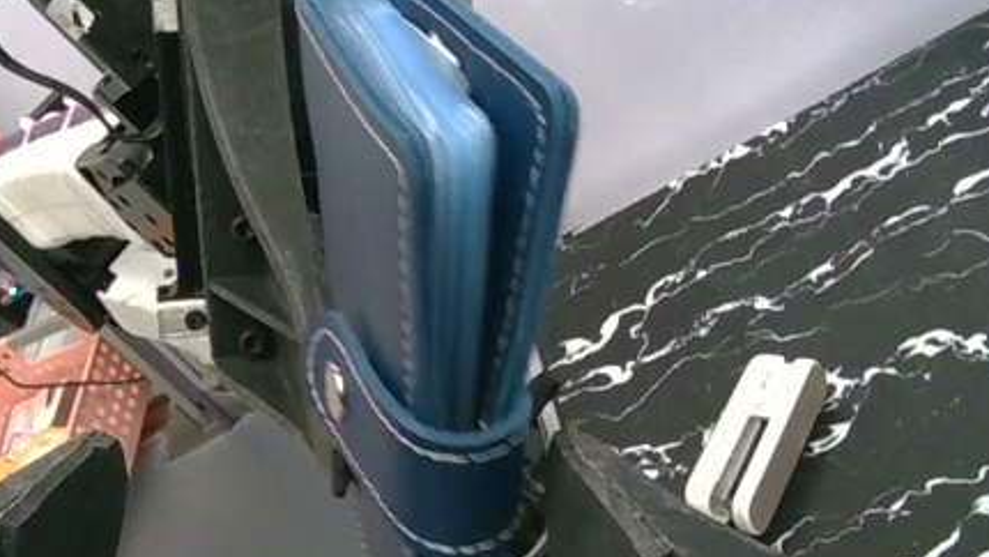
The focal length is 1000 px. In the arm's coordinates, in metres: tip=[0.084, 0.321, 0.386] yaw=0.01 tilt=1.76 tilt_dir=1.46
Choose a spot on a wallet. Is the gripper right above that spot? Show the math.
Wallet: at (438, 107)
Spot straight below the gripper: (338, 463)
Offset right in the image ≈ 0.042 m
Offset up in the image ≈ 0.000 m
Image right, in the arm's axes = (cos(yaw), sin(yaw)) = (cos(0.01), sin(0.01)) = (1.000, 0.010)
Image up, in the arm's axes = (-sin(yaw), cos(yaw)) = (-0.010, 1.000)
Move = offset right × image right + offset up × image up = 0.042 × (1.000, 0.010) + 0.000 × (-0.010, 1.000) = (0.042, 0.000) m
Goal = tip + move = (0.084, 0.321) + (0.042, 0.000) = (0.126, 0.321) m
Length of the move = √(0.042² + 0.000²) = 0.042 m
Lined up (within 0.02 m)? 0.042 ≥ 0.02, so no
